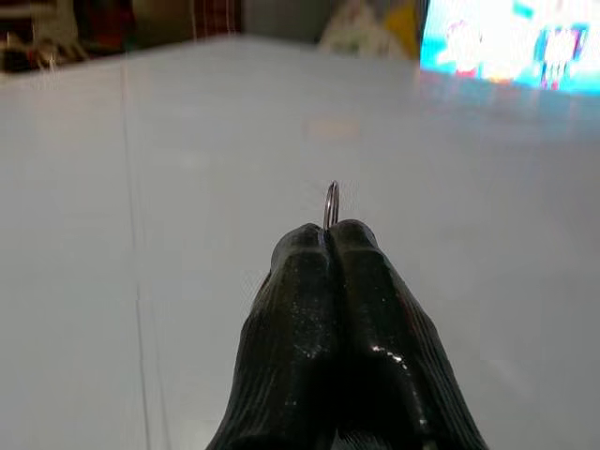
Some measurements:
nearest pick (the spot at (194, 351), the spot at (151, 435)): the spot at (151, 435)
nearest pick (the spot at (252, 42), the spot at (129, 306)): the spot at (129, 306)
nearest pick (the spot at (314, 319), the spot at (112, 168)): the spot at (314, 319)
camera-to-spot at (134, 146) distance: 0.277 metres
